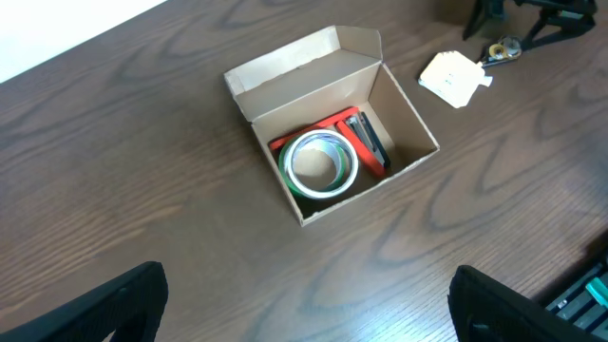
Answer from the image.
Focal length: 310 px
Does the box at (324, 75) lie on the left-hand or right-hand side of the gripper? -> Hmm, right.
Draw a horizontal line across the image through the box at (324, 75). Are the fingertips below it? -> Yes.
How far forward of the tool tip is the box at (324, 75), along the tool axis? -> The box at (324, 75): 0.373 m.
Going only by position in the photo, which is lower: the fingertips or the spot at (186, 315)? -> The spot at (186, 315) is lower in the photo.
